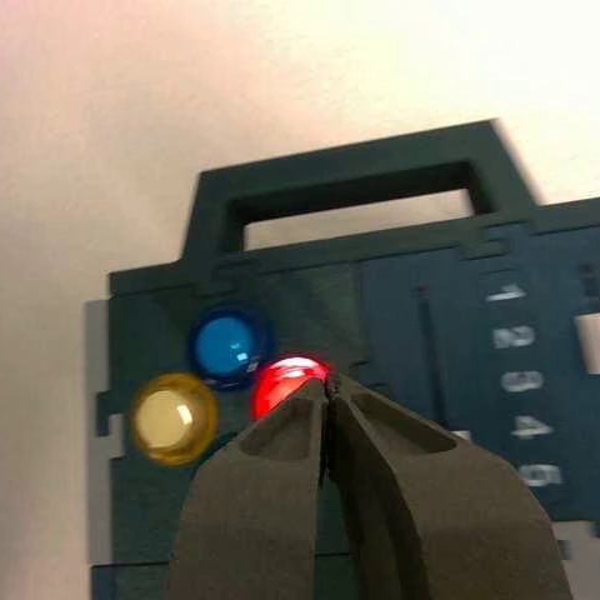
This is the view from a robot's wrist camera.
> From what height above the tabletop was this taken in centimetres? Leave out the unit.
27
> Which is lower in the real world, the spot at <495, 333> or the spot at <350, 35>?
spot at <350, 35>
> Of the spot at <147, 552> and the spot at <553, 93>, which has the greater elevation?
spot at <147, 552>
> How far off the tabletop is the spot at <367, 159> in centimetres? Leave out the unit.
9
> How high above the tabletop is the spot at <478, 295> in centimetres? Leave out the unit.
9
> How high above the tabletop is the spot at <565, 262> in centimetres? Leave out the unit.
9
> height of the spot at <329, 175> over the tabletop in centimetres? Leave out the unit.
9
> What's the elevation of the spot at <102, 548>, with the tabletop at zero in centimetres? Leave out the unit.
9
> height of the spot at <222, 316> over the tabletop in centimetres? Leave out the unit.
9
